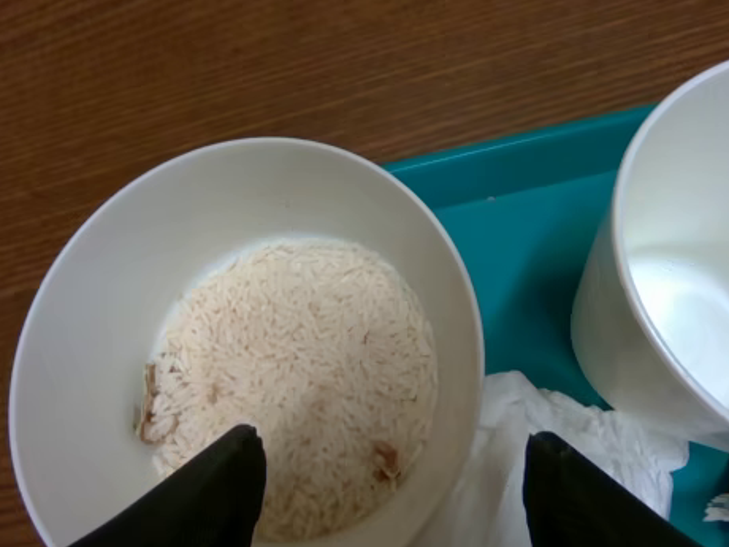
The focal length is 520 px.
[INFO] the surface at (197,249) depth: 6 inches
[INFO] distance camera to the rice-smeared white bowl @ (78,317): 6 inches
[INFO] Euclidean the surface at (197,249)–the teal tray @ (522,205): 4 inches
[INFO] the teal tray @ (522,205) distance from viewpoint: 7 inches
[INFO] d(the surface at (420,354), the rice-smeared white bowl @ (78,317)): 4 inches
